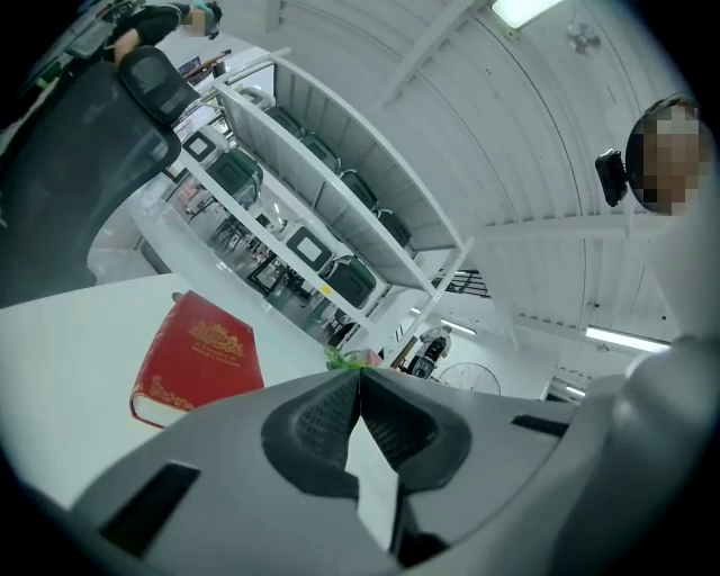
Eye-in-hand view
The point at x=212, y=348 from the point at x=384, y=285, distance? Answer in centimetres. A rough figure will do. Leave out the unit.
152

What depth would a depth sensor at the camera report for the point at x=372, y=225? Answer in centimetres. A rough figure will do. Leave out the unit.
88

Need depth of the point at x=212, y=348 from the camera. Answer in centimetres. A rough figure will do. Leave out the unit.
23

